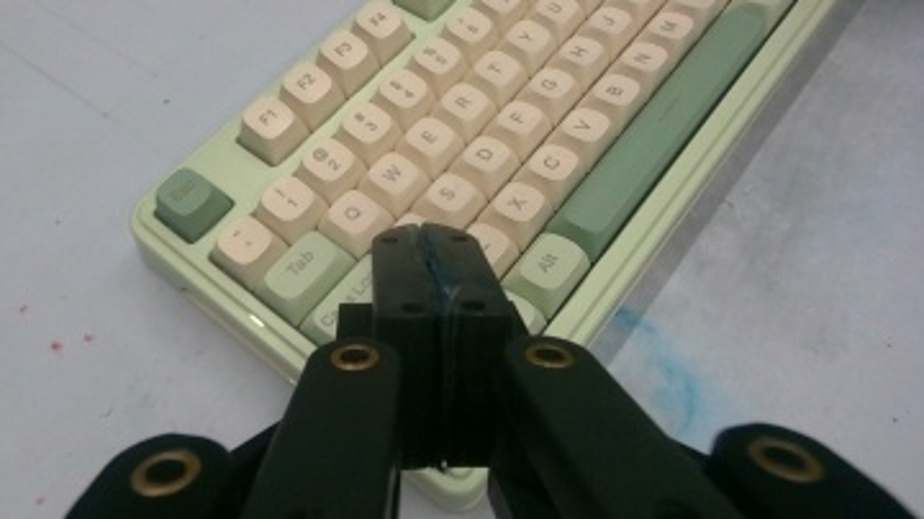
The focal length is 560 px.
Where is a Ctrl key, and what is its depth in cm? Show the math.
Position in the image: (191, 201)
Edges: (166, 180), (211, 225)
Span in the image = sqrt((211 - 166)**2 + (225 - 180)**2) = 64 px
Actual span ~ 2.0 cm
Distance from the camera = focal length * actual span / span in the image = 560 * 2.0 / 64 = 17.5 cm
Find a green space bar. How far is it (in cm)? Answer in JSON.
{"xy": [596, 211], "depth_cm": 16.6}
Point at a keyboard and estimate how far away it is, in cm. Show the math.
Position in the image: (532, 122)
Edges: (133, 215), (734, 141)
Span in the image = sqrt((734 - 133)**2 + (215 - 141)**2) = 606 px
Actual span ~ 20.0 cm
Distance from the camera = focal length * actual span / span in the image = 560 * 20.0 / 606 = 18.5 cm
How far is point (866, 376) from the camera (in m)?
0.165
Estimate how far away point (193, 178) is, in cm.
17.5
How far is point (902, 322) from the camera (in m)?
0.171
